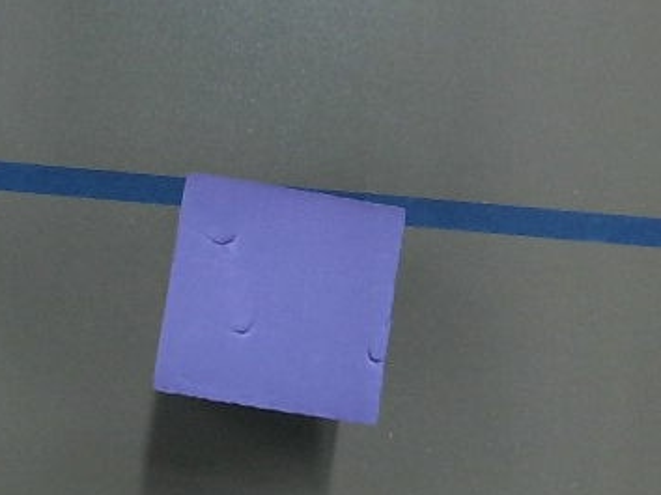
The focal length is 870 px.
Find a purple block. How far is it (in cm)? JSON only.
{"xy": [279, 303], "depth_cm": 23.4}
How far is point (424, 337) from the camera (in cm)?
29.5
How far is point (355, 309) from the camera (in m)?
0.234
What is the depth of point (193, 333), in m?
0.233
